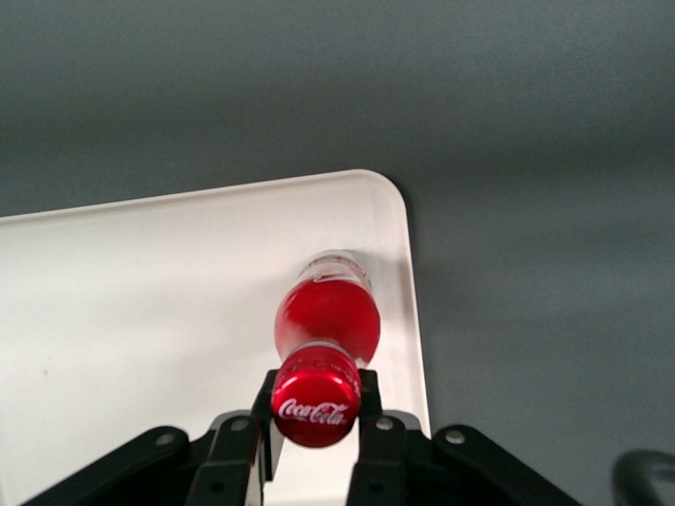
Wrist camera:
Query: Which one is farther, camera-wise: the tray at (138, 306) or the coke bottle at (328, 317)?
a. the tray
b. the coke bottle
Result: a
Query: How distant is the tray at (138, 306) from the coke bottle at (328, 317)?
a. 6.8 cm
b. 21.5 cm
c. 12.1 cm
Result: b
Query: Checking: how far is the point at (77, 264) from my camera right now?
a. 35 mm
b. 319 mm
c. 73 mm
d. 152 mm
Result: b
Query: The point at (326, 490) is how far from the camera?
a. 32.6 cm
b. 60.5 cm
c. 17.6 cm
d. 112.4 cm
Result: a
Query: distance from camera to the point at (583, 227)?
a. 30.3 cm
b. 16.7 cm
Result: a
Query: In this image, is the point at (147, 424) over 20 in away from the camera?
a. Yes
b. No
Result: b
